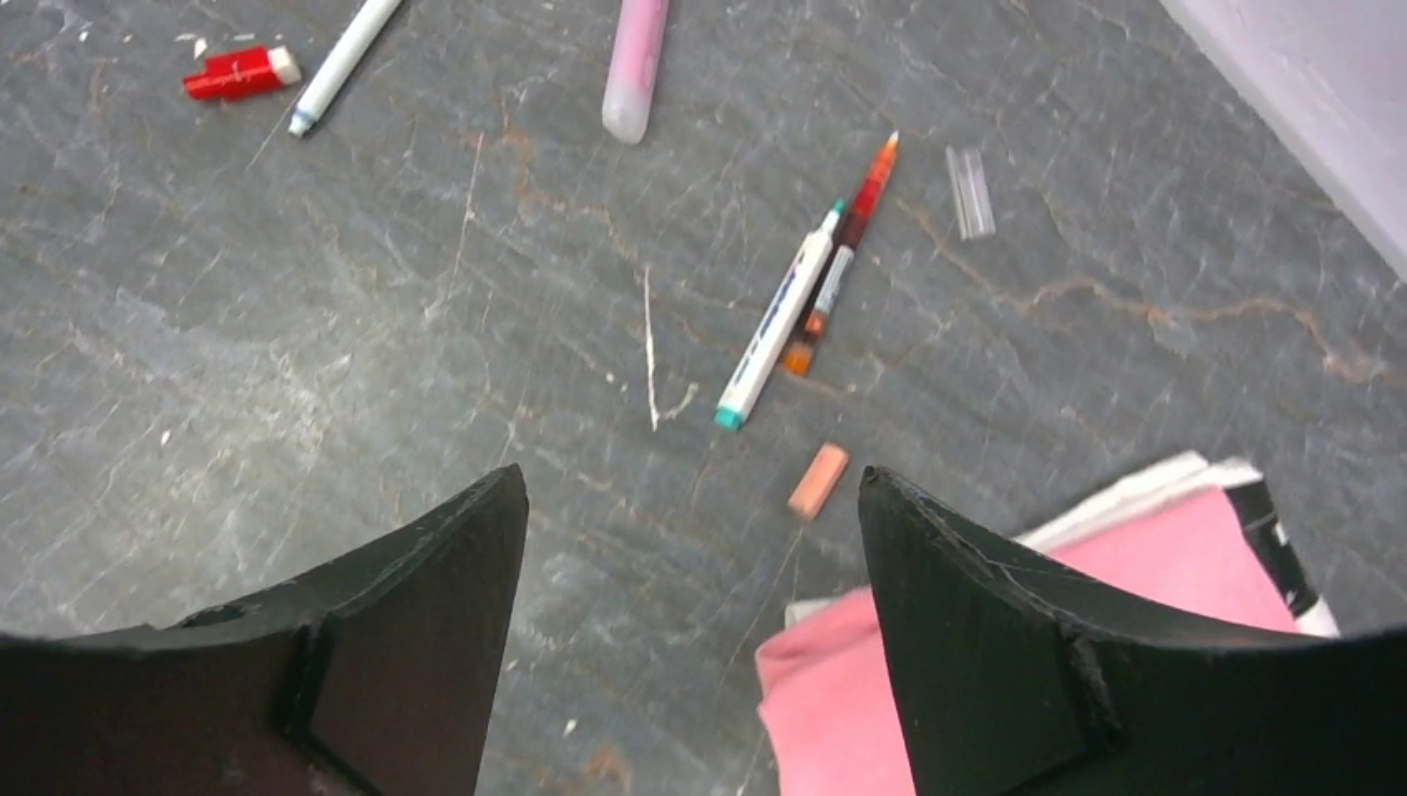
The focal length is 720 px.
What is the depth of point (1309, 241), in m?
0.353
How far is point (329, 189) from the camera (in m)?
0.290
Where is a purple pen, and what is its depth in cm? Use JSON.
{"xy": [637, 78], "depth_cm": 29.4}
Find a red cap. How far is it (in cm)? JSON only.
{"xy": [246, 73], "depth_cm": 27.8}
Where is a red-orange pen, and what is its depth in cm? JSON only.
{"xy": [798, 355], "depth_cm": 30.1}
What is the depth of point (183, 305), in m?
0.277
